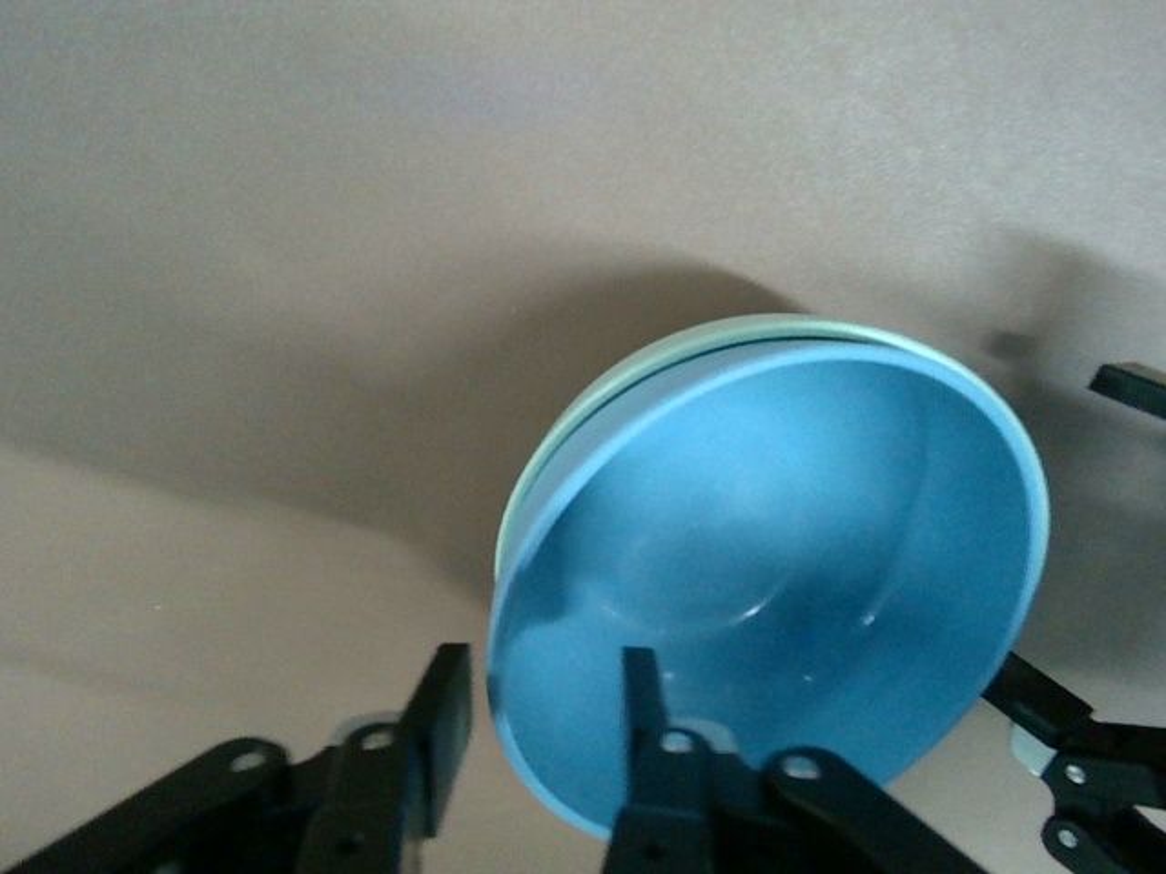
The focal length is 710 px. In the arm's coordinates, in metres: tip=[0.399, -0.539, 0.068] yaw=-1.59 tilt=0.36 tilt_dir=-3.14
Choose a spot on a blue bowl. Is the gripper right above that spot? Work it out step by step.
Blue bowl: at (800, 547)
Where the gripper would land: (545, 695)
Error right in the picture ≈ 0.072 m
Error up in the picture ≈ 0.013 m
Picture right, in the arm's axes = (cos(yaw), sin(yaw)) = (cos(-1.59), sin(-1.59)) = (-0.019, -1.000)
Picture up, in the arm's axes = (-sin(yaw), cos(yaw)) = (1.000, -0.019)
Move = error right × picture right + error up × picture up = 0.072 × (-0.019, -1.000) + 0.013 × (1.000, -0.019) = (0.012, -0.072) m
New position = tip + move = (0.399, -0.539) + (0.012, -0.072) = (0.411, -0.611) m
Distance to move = √(0.012² + (-0.072)²) = 0.073 m
Lined up (within 0.02 m)? 0.073 ≥ 0.02, so no
